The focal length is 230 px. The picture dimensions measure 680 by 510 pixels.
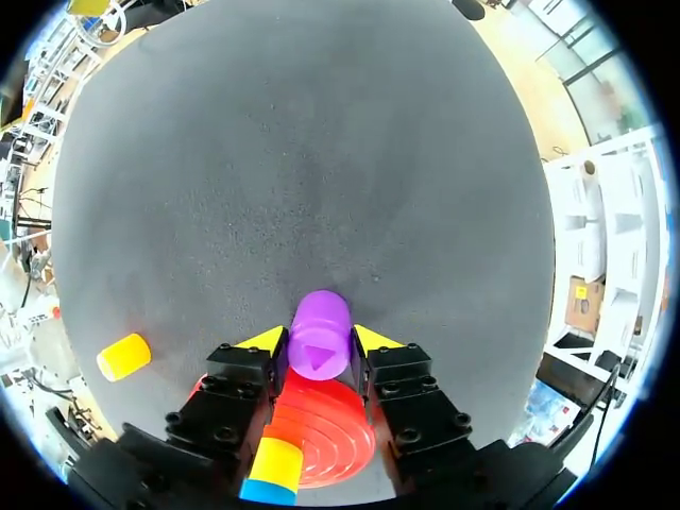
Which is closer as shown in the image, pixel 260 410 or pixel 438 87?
pixel 260 410

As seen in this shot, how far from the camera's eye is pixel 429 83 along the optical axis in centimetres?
13.6

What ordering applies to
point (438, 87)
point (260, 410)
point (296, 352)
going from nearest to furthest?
point (260, 410) → point (296, 352) → point (438, 87)

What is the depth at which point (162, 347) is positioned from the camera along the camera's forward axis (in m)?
0.144

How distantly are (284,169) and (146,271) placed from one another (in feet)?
0.470

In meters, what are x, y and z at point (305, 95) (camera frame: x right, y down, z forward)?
(-0.016, -0.114, 0.138)

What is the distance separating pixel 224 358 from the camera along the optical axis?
70mm

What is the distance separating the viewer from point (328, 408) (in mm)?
122

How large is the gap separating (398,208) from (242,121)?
0.129 m

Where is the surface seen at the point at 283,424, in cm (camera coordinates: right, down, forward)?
(-3.1, 12.5, 12.1)

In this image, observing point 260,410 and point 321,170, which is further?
point 321,170

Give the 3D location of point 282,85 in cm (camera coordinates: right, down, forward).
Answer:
(-3.5, -12.6, 13.8)

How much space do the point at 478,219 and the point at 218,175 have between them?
0.192 meters

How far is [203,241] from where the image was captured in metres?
0.142

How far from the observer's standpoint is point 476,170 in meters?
0.137

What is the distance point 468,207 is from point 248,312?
0.172 meters

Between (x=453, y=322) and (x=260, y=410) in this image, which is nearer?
(x=260, y=410)

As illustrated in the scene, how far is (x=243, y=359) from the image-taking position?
7.1 centimetres

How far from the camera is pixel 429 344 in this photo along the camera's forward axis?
0.462ft

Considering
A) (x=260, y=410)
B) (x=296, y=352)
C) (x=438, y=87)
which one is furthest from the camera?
(x=438, y=87)

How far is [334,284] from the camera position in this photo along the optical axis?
0.464 feet

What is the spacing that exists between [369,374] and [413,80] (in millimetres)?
203

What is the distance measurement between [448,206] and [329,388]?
0.495 ft
